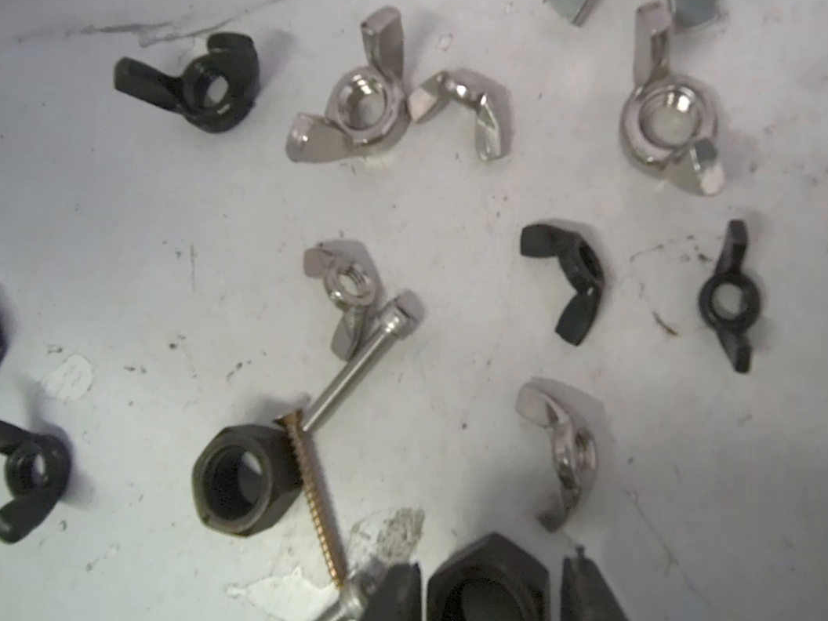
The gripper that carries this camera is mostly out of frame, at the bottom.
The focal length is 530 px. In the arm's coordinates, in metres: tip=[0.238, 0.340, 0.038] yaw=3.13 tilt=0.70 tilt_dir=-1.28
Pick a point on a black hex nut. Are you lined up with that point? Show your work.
Black hex nut: pixel (487, 590)
Spot straight below the gripper: (489, 574)
Offset right in the image: about -0.003 m
Offset up in the image: about -0.005 m
Image right, in the arm's axes = (cos(yaw), sin(yaw)) = (cos(3.13), sin(3.13)) = (-1.000, 0.012)
Image up, in the arm's axes = (-sin(yaw), cos(yaw)) = (-0.012, -1.000)
Move = offset right * image right + offset up * image up = -0.003 * (-1.000, 0.012) + (-0.005) * (-0.012, -1.000) = (0.003, 0.005) m
Target = tip + move = (0.238, 0.340) + (0.003, 0.005) = (0.241, 0.345) m
Length of the move = sqrt(0.003^2 + 0.005^2) = 0.006 m
Lined up (within 0.02 m)? 0.006 < 0.02, so yes
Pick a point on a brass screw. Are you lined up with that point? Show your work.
Brass screw: pixel (314, 489)
Spot straight below the gripper: (489, 574)
Offset right in the image: about -0.044 m
Offset up in the image: about 0.012 m
Image right, in the arm's axes = (cos(yaw), sin(yaw)) = (cos(3.13), sin(3.13)) = (-1.000, 0.012)
Image up, in the arm's axes = (-sin(yaw), cos(yaw)) = (-0.012, -1.000)
Move = offset right * image right + offset up * image up = -0.044 * (-1.000, 0.012) + 0.012 * (-0.012, -1.000) = (0.044, -0.013) m
Target = tip + move = (0.238, 0.340) + (0.044, -0.013) = (0.282, 0.327) m
Length of the move = sqrt(0.044^2 + (-0.013)^2) = 0.046 m
Lined up (within 0.02 m)? 0.046 >= 0.02, so no
